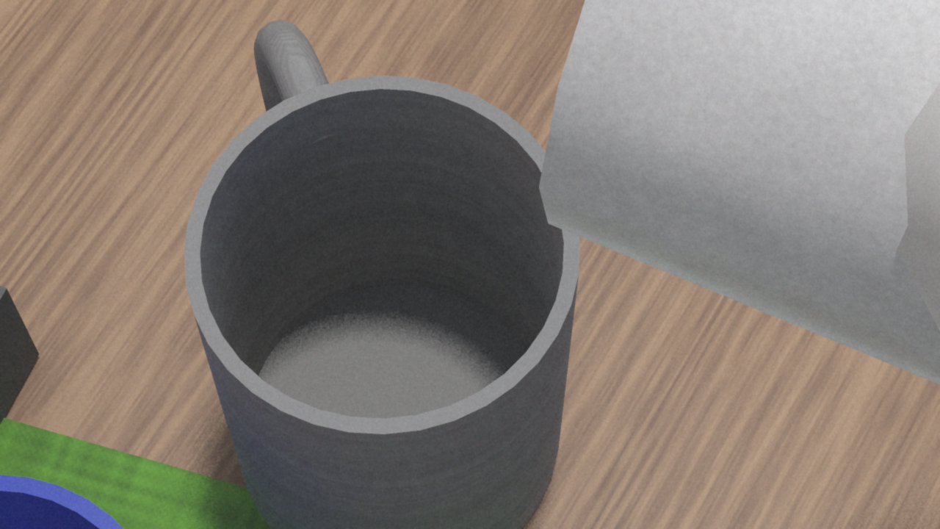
1. For this image, is the camera closer to the point at (689, 274) or not, when compared with the point at (878, 367)?
1) Yes
2) No
1
2. How much distance separates the camera from the mug near (382, 301)?
1) 482 millimetres
2) 975 millimetres
3) 1972 millimetres
4) 3987 millimetres
1
3. Which one is more in the foreground, the point at (752, 502) or the point at (533, 405)?
1) the point at (533, 405)
2) the point at (752, 502)
1
4. From the camera, how far is the point at (526, 284)?
1) 702 millimetres
2) 180 millimetres
3) 446 millimetres
4) 283 millimetres
3
